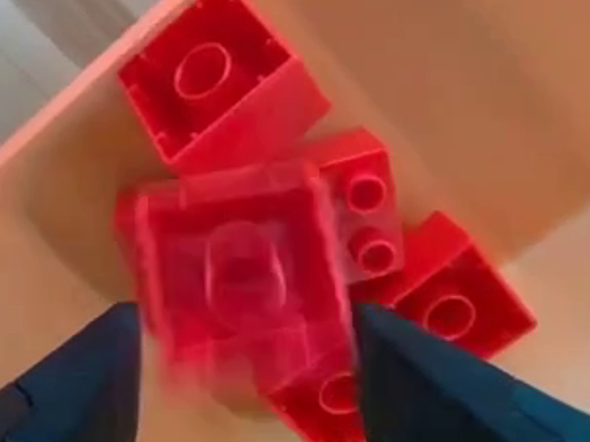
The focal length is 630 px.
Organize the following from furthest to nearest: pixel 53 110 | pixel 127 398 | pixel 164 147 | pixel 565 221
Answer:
pixel 565 221 > pixel 53 110 > pixel 164 147 > pixel 127 398

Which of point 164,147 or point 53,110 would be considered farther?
point 53,110

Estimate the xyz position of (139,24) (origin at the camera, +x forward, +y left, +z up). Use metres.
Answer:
(0.144, 0.037, 0.046)

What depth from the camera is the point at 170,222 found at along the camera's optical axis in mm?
128

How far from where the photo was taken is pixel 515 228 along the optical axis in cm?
18.3

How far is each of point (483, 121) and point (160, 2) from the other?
8.6 centimetres

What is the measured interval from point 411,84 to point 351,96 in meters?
0.015

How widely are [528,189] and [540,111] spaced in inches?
0.83

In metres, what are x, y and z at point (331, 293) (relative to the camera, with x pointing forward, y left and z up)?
(0.135, -0.007, -0.015)

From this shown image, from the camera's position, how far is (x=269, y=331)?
136mm

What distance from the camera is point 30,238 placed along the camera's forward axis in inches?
6.19

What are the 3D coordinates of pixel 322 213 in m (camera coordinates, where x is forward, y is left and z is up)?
(0.130, -0.005, 0.002)

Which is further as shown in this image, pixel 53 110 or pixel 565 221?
pixel 565 221

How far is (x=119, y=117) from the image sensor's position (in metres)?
0.151

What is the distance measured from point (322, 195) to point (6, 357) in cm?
10.4

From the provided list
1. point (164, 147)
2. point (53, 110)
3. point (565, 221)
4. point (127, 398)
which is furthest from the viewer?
point (565, 221)

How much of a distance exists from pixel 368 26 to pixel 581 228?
83mm

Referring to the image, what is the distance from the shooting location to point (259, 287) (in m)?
0.133

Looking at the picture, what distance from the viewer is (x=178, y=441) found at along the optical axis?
0.190 meters

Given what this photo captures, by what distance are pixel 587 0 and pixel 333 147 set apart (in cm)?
7.0

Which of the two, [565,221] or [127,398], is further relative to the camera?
[565,221]

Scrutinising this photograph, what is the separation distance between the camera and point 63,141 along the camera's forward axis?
0.150 metres

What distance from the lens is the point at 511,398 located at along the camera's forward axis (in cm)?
7.6
